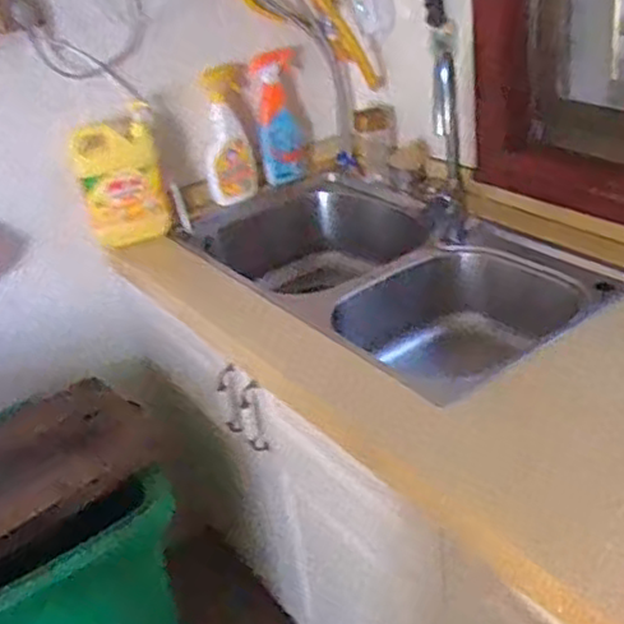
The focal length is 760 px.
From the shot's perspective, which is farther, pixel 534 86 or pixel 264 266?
pixel 264 266

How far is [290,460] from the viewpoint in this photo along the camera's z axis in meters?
1.217

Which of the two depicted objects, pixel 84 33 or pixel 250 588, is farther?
pixel 250 588

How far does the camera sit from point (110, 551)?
1195 mm

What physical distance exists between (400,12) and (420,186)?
0.337 m

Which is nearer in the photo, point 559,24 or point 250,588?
point 559,24

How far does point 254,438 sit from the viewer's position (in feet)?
4.063

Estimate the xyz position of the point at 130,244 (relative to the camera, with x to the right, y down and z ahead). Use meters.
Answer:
(-0.336, -0.126, 1.408)

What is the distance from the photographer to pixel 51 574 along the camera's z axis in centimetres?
115.1

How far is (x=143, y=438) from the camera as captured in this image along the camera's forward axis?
1.406 metres

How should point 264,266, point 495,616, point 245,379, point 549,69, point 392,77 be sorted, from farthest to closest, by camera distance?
point 264,266
point 392,77
point 549,69
point 245,379
point 495,616

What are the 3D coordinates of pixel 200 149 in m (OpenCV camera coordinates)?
(-0.217, -0.317, 1.472)

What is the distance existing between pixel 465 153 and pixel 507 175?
8.7 centimetres

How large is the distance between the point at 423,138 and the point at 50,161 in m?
0.709

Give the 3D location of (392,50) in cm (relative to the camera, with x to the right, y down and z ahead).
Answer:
(15.8, -51.3, 146.5)

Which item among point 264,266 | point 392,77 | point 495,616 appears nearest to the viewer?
point 495,616

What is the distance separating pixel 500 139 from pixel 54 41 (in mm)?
792

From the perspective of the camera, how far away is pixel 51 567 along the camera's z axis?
1154mm

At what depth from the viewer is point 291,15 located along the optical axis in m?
1.468

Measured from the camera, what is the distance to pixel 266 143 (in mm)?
1517

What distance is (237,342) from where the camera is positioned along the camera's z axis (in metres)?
1.191

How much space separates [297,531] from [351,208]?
647mm

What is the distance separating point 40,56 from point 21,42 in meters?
0.039
